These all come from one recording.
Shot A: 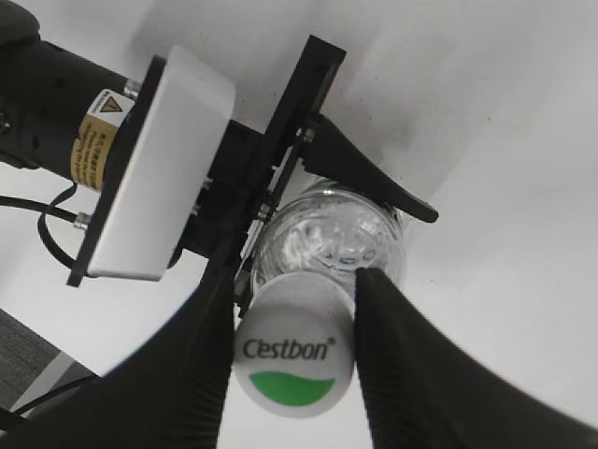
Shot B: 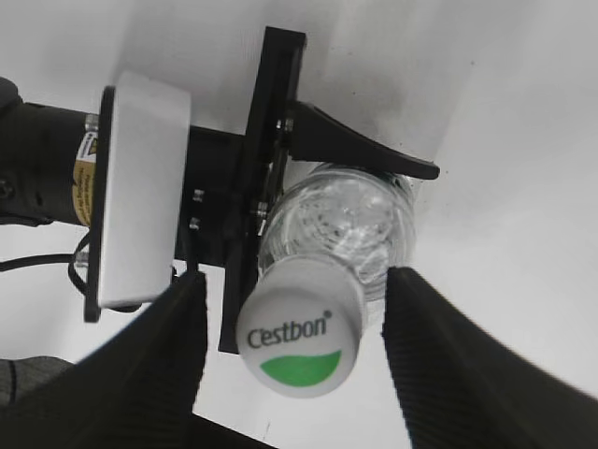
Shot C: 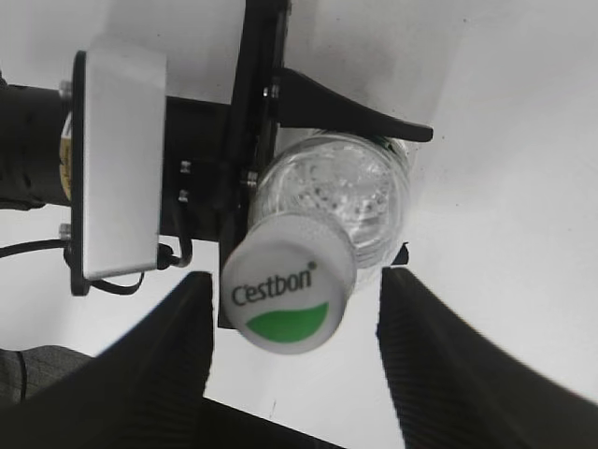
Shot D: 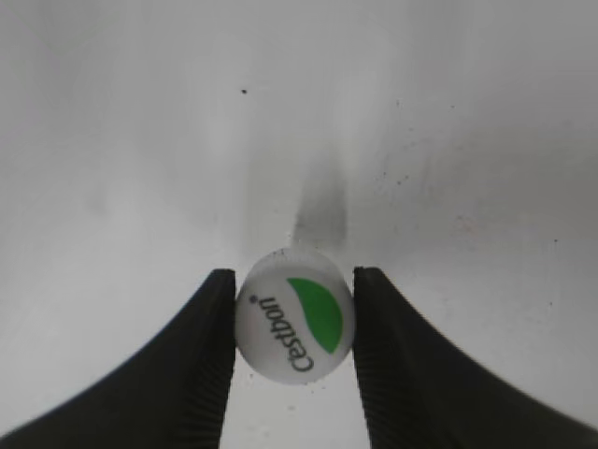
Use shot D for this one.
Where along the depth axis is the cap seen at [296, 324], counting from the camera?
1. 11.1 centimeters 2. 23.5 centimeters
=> 1.
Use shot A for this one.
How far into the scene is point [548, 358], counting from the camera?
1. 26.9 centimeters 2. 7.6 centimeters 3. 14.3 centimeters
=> 1.
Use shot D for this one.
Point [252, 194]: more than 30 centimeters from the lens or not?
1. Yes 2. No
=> 2.
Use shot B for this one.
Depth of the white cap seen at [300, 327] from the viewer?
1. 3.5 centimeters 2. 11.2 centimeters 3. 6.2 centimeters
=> 2.
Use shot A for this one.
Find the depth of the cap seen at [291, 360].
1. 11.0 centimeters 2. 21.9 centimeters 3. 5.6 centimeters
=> 1.
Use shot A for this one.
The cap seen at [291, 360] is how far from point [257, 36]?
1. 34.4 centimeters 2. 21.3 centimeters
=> 2.
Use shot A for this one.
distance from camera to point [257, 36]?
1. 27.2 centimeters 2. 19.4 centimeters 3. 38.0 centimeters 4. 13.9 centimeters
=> 1.
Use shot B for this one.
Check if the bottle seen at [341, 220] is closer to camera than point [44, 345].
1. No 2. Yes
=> 2.
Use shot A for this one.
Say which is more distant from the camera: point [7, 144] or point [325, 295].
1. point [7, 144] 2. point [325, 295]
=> 1.
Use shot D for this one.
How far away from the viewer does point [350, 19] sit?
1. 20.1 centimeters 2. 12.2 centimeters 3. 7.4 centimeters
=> 2.
